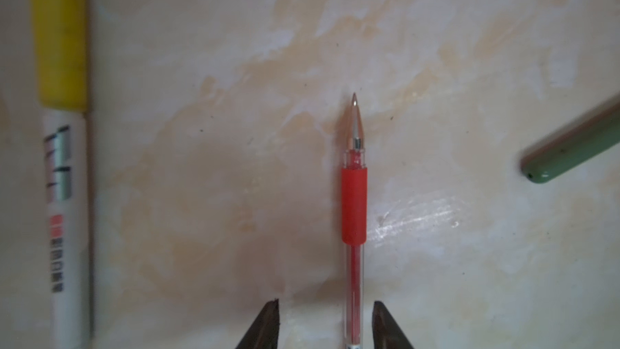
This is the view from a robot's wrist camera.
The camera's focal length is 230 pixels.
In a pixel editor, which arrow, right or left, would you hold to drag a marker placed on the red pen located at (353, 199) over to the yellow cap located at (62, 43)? left
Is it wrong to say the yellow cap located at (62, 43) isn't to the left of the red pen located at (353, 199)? yes
